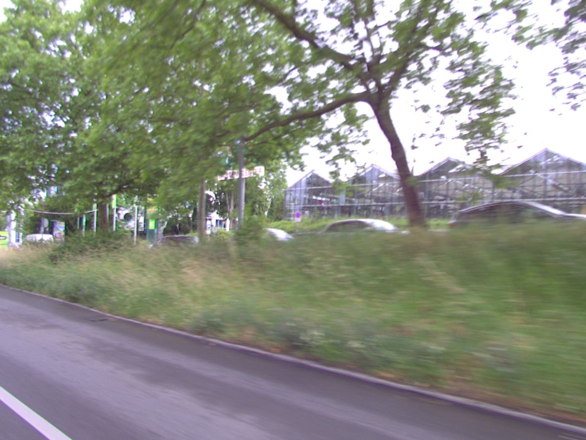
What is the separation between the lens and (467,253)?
27.7 feet

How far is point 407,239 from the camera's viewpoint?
9.54 m

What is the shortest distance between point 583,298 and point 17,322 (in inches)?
436

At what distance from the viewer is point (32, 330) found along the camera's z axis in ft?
30.5

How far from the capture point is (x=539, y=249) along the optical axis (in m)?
7.37

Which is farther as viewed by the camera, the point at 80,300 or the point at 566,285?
the point at 80,300

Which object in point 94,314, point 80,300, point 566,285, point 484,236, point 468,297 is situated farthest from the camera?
point 80,300

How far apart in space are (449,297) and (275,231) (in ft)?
24.1

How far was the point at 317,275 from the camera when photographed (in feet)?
31.2

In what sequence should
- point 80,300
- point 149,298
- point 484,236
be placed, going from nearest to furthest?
1. point 484,236
2. point 149,298
3. point 80,300

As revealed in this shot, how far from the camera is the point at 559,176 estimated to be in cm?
2880

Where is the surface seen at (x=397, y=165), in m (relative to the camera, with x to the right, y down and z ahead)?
(2.73, -1.38, 11.66)

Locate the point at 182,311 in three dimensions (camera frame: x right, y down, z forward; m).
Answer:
(-2.32, 1.88, 9.78)

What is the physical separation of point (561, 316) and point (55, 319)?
10.4m

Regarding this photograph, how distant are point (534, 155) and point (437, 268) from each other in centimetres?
2145

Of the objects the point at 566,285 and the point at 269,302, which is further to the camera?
the point at 269,302

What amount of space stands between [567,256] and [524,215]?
282 centimetres

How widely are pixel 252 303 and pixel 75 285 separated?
23.8 feet

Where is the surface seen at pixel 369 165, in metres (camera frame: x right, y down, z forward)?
(2.68, -1.84, 15.74)

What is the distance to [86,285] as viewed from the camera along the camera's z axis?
44.8ft

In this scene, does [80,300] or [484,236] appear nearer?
[484,236]

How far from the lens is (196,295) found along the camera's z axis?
410 inches

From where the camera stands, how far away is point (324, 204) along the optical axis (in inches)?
1660
